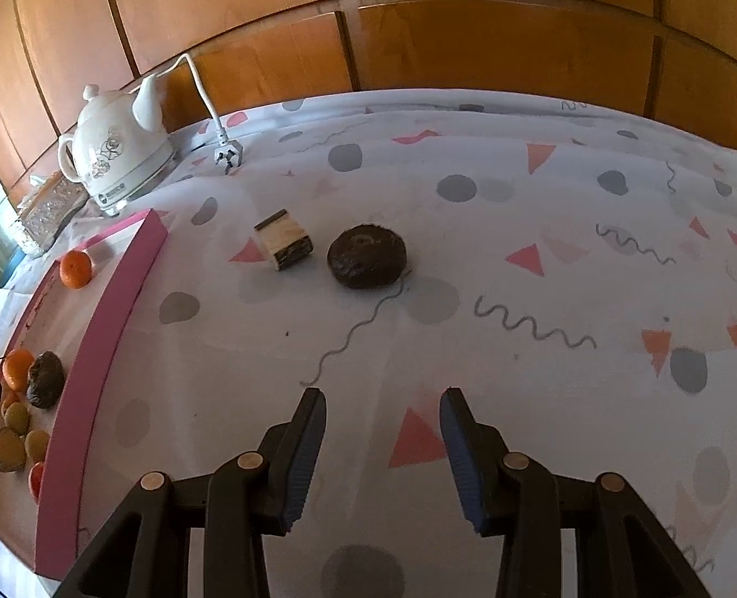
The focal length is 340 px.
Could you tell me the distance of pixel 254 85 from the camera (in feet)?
1.26

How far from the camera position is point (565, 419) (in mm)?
120

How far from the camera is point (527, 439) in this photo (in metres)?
0.12

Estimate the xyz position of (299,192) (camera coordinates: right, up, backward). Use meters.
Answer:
(-0.056, 0.086, -0.260)

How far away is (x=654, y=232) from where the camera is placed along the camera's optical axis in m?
0.18

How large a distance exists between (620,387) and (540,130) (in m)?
0.27

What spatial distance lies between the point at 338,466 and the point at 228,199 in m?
0.24

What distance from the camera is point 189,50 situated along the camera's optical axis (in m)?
0.34

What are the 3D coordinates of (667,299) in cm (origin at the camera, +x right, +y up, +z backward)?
(18.2, 0.1, -14.5)

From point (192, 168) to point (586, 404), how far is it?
465 mm

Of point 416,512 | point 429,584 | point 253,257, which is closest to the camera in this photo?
point 429,584

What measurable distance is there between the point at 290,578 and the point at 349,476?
0.165 feet

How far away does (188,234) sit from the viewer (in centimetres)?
25.5

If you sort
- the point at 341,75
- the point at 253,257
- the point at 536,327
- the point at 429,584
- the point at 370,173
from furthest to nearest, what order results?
the point at 341,75 → the point at 370,173 → the point at 253,257 → the point at 536,327 → the point at 429,584

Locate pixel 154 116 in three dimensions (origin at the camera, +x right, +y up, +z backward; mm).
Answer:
(-290, 246, -337)

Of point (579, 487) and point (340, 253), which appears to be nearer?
point (579, 487)

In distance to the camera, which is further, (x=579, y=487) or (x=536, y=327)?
(x=536, y=327)

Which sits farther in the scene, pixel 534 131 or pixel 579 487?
pixel 534 131

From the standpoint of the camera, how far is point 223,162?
337mm

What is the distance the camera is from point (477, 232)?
0.21 metres

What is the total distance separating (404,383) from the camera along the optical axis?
14.6cm

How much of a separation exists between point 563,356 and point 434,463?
0.08 meters

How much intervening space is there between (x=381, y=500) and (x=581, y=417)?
0.09 m
